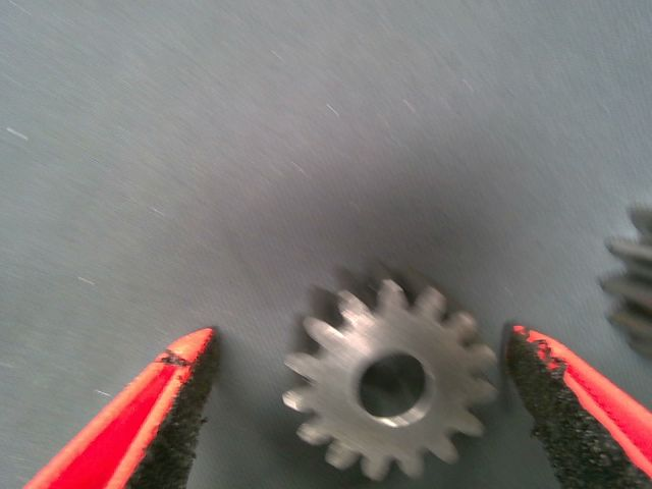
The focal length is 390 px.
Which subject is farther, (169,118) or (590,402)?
(169,118)

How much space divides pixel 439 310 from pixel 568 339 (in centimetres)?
5.4

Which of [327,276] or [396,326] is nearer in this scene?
[396,326]

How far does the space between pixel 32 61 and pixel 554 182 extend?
0.128 m

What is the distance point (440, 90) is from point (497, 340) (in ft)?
0.220

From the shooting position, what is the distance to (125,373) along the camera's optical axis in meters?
0.100

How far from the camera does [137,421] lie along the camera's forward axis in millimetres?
67

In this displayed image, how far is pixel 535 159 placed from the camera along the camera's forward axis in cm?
9.9

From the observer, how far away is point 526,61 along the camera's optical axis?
95 millimetres

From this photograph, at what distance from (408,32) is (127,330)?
0.101 m

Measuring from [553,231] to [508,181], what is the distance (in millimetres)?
18

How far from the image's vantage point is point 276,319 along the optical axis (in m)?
0.101

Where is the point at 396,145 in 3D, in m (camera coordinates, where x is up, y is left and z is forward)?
(0.023, -0.016, 0.096)

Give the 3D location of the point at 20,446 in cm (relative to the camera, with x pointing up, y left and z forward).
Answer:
(-5.5, 8.2, 10.2)

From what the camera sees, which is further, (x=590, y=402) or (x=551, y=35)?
(x=551, y=35)

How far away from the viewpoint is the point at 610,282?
10.3cm

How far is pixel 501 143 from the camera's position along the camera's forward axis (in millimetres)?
98

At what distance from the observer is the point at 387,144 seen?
0.314 feet

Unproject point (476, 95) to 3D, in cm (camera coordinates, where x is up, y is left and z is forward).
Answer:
(3.5, -3.5, 9.5)

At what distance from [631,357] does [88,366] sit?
147 mm

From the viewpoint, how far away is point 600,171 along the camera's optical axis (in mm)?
100
